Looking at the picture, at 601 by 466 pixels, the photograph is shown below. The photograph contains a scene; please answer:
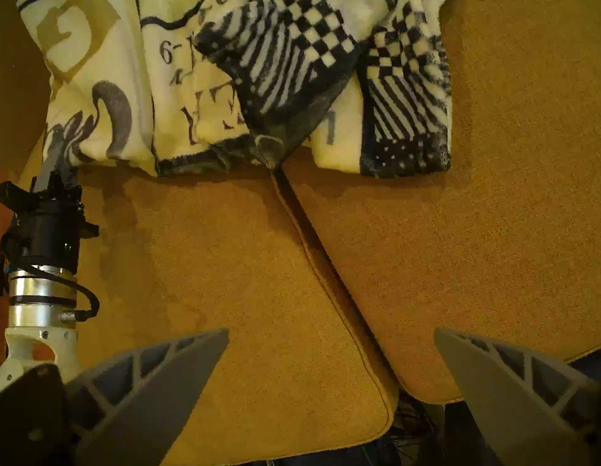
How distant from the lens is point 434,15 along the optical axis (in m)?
0.194

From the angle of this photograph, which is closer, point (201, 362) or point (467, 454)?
point (201, 362)

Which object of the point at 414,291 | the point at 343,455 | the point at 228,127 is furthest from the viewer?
the point at 343,455

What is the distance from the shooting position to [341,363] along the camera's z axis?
0.330 metres

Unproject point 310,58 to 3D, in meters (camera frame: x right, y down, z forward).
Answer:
(0.006, -0.124, 0.210)

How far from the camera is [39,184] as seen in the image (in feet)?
1.032

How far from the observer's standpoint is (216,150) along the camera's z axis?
12.55 inches

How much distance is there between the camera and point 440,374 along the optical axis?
0.285 meters

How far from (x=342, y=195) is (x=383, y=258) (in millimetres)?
71

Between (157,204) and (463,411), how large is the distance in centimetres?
73.5

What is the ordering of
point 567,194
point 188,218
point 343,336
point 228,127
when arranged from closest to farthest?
1. point 567,194
2. point 228,127
3. point 343,336
4. point 188,218

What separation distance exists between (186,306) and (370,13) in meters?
0.357

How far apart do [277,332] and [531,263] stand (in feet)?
0.865

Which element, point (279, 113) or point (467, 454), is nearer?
point (279, 113)

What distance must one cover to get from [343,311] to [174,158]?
25.4 centimetres

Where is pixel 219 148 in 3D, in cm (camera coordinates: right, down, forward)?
(-8.3, -8.6, 31.5)

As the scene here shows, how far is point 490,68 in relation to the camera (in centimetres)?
21.3

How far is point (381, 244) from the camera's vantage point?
27.6 cm

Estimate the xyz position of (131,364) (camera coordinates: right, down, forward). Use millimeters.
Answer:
(-47, 35, 79)

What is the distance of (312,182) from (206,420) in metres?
0.345

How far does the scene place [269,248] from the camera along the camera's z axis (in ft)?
1.122

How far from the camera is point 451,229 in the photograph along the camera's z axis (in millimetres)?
244

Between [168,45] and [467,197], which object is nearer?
[467,197]
